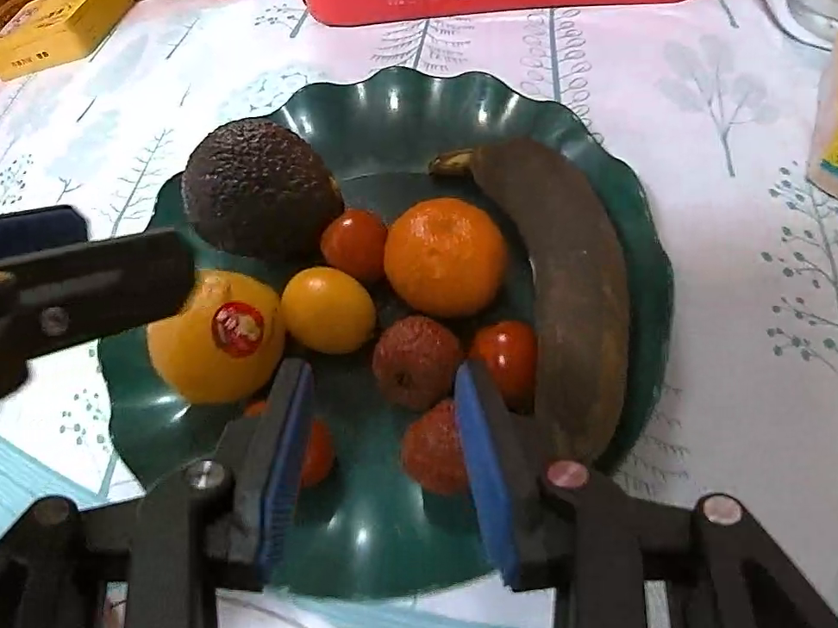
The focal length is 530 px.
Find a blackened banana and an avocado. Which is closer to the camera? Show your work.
Blackened banana: at (572, 282), depth: about 16.5 cm
Avocado: at (255, 187), depth: about 20.4 cm
Comparison: 16.5 < 20.4
Closer to the camera: blackened banana
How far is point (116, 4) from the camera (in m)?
0.464
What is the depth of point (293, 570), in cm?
14.5
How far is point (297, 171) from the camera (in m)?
0.208
